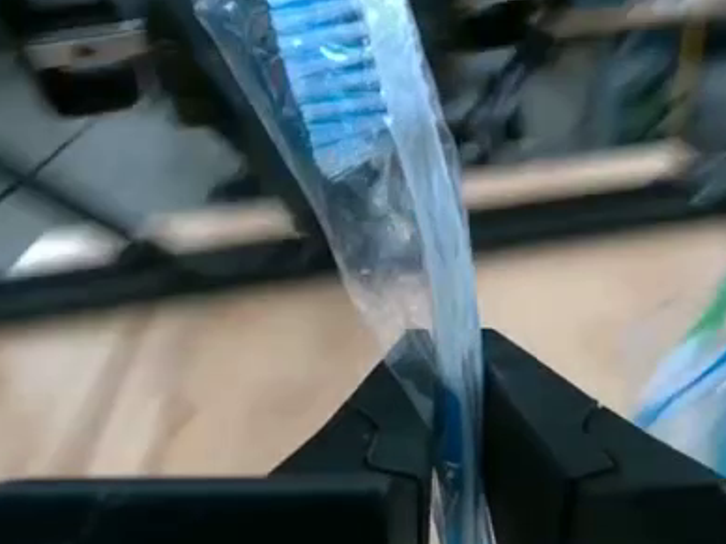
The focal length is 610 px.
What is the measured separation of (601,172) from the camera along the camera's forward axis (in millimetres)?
638

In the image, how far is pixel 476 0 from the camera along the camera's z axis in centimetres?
21.2

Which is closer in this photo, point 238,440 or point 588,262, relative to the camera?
point 238,440

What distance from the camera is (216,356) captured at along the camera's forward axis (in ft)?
1.537

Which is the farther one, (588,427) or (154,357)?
(154,357)

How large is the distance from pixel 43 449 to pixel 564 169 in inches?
21.96

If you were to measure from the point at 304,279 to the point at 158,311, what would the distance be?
0.129m

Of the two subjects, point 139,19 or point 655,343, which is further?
point 655,343

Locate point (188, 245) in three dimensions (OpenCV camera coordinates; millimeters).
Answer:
(-175, -27, 615)

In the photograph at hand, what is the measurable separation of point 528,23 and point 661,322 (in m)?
0.286

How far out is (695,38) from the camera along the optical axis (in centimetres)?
245.4

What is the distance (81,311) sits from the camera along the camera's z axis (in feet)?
1.776

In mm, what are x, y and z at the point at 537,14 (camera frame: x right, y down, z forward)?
(67, -98, 222)

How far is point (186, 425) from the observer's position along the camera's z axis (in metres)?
0.408

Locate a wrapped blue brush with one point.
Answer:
[352,118]

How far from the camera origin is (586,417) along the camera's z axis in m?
0.070

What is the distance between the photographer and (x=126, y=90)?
205 millimetres

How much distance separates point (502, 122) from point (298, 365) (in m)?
1.893
